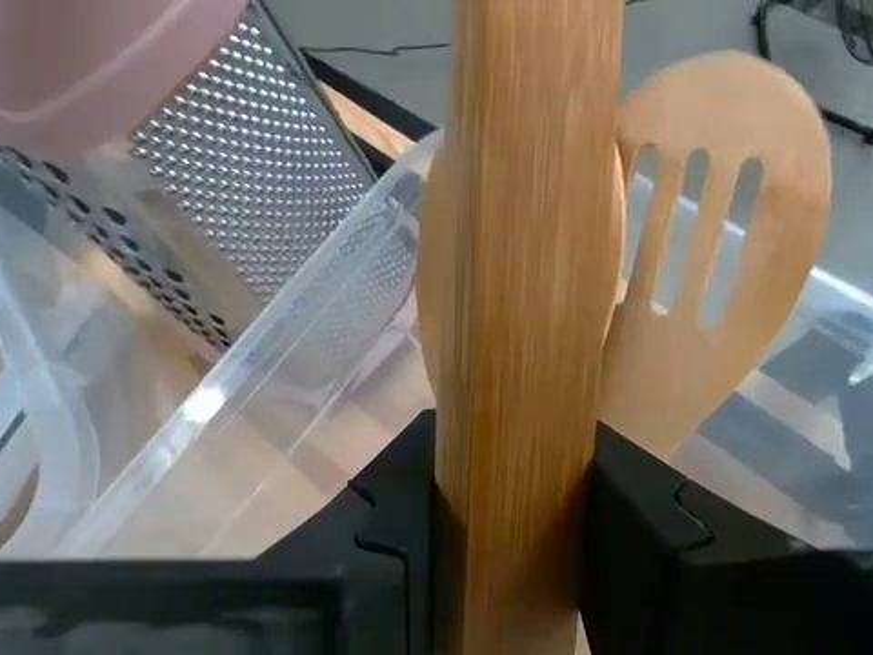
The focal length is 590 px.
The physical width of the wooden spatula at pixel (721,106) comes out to 4.2 centimetres.
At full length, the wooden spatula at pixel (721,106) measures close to 9.1 centimetres.
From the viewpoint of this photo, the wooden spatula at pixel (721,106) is 14.2 centimetres away.
